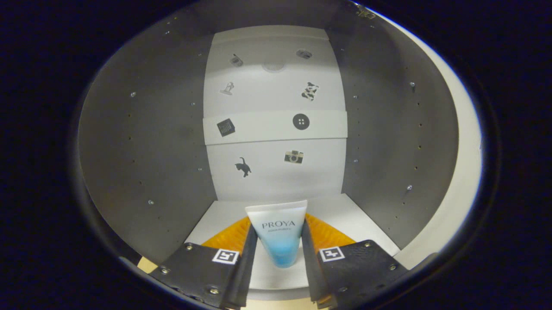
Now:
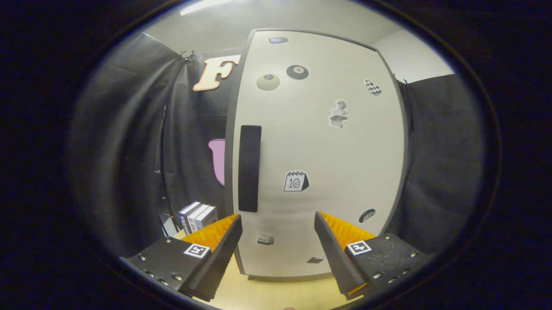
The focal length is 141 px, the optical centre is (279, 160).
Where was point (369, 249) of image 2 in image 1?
on the gripper
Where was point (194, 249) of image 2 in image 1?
on the gripper
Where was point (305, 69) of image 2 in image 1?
out of view
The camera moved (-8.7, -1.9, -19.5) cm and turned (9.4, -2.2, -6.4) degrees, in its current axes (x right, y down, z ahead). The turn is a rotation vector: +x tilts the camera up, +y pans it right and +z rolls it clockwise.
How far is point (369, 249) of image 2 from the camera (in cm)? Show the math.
Same point in image 1: it moves with the camera, so can't triangulate
Depth ≈ 5.8 cm
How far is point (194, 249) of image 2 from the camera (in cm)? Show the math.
Same point in image 1: it moves with the camera, so can't triangulate
Depth ≈ 6.0 cm
